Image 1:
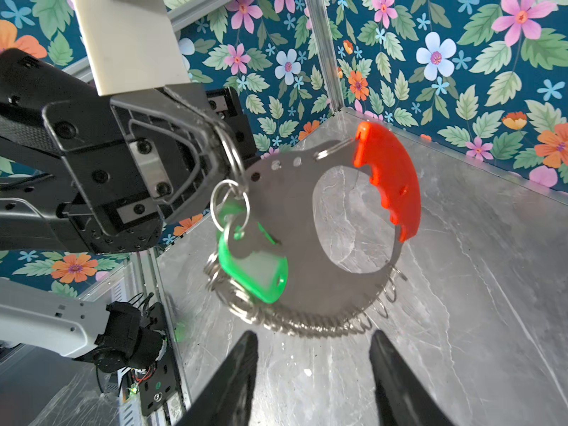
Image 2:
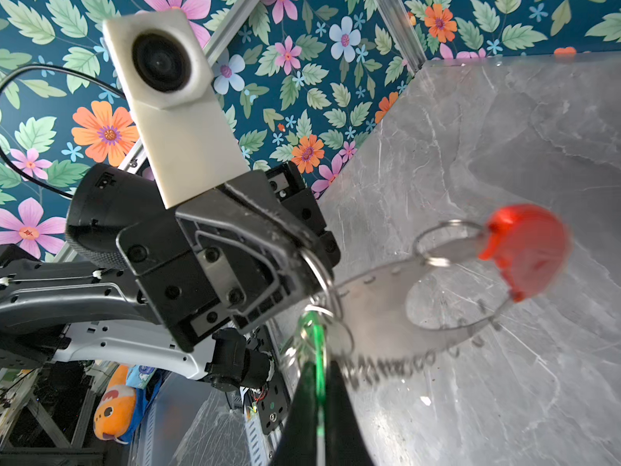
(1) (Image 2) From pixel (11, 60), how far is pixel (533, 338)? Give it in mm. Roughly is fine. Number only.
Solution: 875
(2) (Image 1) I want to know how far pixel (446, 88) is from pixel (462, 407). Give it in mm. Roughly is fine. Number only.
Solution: 535
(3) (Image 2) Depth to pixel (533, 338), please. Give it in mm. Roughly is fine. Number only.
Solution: 294
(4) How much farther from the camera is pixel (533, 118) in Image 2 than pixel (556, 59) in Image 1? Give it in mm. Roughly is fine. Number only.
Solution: 100
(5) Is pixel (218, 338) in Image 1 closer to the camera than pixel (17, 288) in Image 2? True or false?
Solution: False
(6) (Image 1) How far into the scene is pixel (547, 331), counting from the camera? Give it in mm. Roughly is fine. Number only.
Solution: 296
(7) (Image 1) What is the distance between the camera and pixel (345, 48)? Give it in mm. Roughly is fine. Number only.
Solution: 655
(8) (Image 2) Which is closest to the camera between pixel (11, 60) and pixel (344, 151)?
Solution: pixel (11, 60)
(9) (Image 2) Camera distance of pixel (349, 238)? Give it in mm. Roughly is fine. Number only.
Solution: 567
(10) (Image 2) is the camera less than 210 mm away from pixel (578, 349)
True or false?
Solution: False
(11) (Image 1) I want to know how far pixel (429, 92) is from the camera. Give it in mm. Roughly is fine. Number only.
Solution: 513
